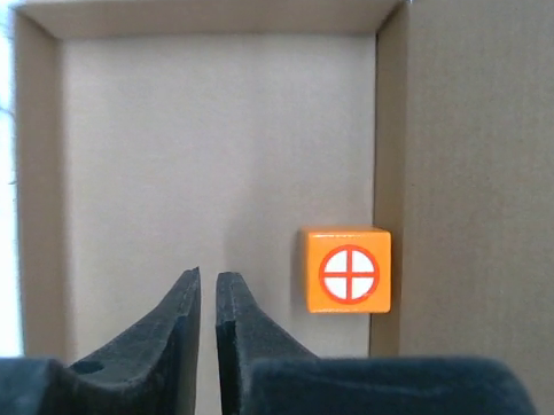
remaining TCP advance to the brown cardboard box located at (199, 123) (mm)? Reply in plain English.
Counting only the direction the gripper points, the brown cardboard box located at (199, 123) is ahead of the jaw tips by 67mm.
